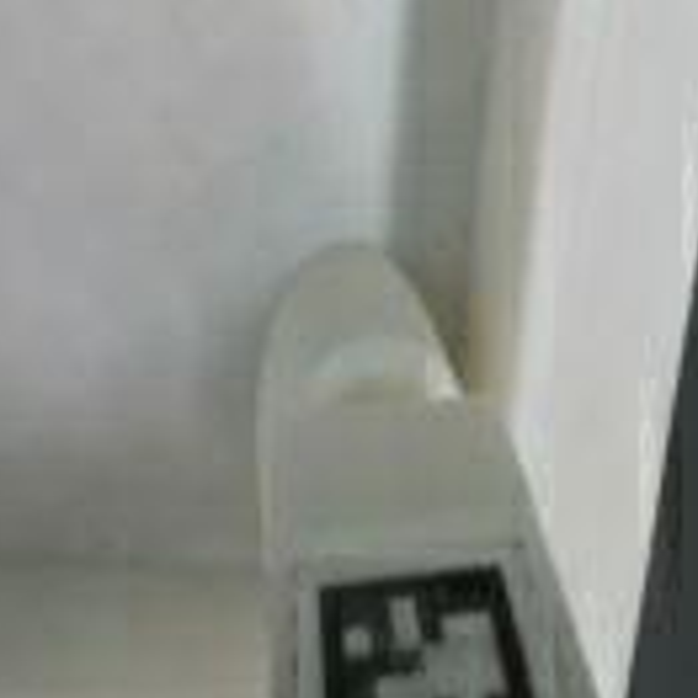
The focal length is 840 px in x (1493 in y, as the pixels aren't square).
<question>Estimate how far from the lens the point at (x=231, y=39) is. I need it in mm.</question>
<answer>Its depth is about 135 mm.</answer>
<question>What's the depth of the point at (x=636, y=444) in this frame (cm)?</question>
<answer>It's 13.0 cm away.</answer>
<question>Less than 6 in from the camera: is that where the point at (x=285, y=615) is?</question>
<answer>yes</answer>
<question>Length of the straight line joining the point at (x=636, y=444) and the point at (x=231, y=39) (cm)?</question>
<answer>Roughly 7.4 cm.</answer>
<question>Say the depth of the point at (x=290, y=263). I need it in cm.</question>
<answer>Maybe 14.4 cm.</answer>
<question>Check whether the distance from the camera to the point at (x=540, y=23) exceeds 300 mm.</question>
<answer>no</answer>
